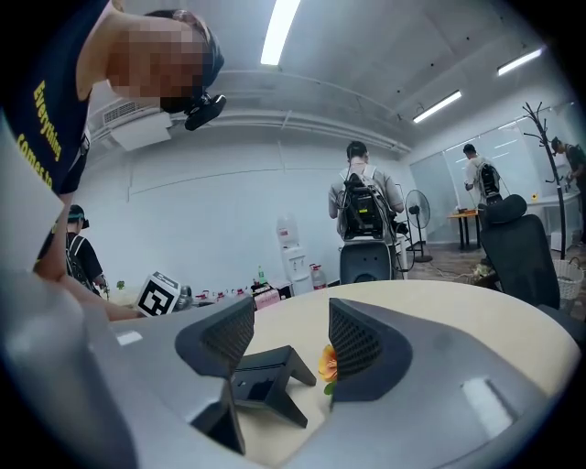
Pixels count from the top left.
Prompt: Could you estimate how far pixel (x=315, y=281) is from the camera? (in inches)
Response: 74.6 inches.

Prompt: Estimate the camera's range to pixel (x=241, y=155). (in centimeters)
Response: 195.6 centimeters.

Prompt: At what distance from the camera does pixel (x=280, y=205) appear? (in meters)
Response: 2.094 meters.

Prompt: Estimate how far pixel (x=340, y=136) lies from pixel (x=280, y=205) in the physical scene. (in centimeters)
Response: 176.4 centimeters.

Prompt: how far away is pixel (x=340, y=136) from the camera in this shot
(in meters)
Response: 2.208 meters.

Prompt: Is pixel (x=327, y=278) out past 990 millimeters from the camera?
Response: Yep.

